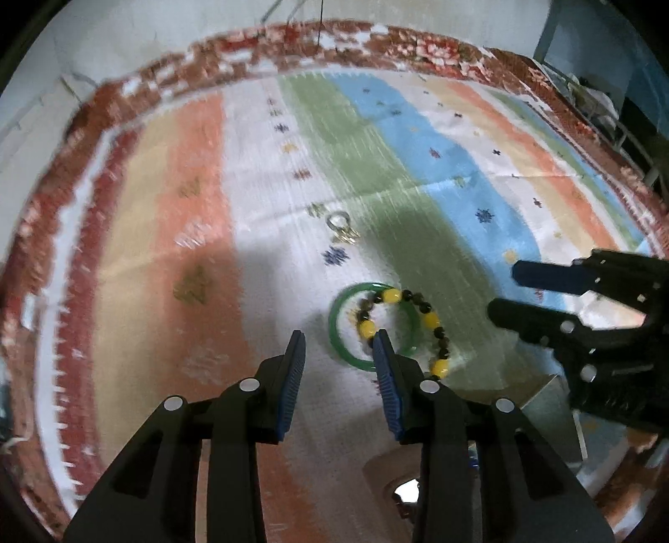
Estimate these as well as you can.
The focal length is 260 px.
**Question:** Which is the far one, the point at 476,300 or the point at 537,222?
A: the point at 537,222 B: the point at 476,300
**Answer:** A

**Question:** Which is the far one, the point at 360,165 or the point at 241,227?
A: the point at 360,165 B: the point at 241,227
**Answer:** A

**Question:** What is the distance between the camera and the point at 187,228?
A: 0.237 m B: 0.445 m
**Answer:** A

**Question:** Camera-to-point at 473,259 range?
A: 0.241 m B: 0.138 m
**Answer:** A

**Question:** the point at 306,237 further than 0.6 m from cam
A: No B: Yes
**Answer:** A

